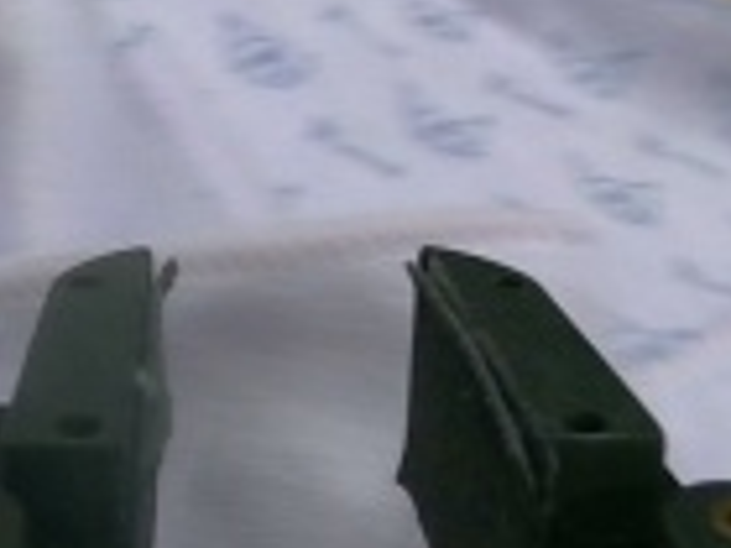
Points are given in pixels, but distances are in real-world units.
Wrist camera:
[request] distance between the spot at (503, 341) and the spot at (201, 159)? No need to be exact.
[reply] 7 in
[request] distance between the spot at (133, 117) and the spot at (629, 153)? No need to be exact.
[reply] 6 in
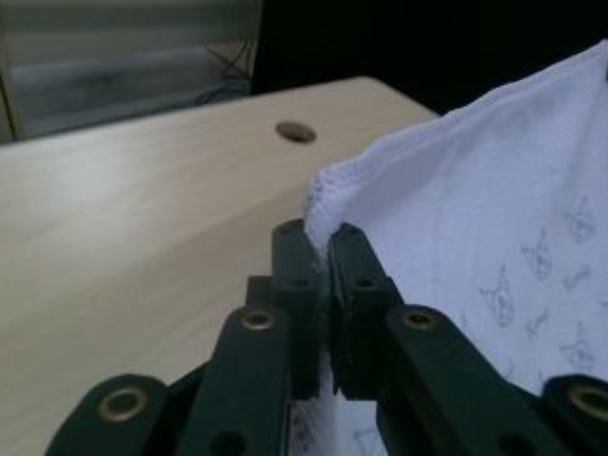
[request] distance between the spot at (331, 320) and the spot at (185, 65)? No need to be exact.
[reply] 83 in
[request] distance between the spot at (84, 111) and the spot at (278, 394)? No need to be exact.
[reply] 68 in
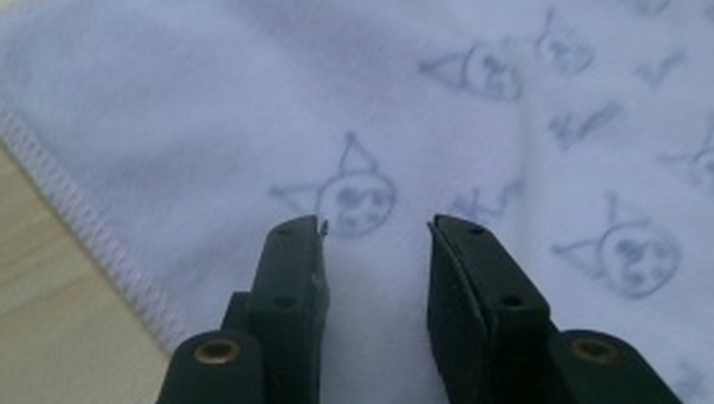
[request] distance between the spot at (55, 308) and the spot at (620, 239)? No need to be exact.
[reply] 5 in
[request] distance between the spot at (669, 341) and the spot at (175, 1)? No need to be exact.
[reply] 6 in
